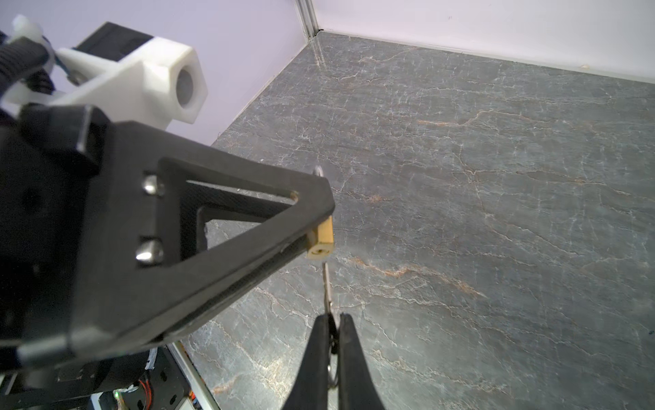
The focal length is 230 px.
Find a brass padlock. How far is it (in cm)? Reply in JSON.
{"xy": [321, 236], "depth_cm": 9.6}
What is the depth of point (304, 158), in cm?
45.8
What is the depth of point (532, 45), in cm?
43.0
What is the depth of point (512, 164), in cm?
34.5
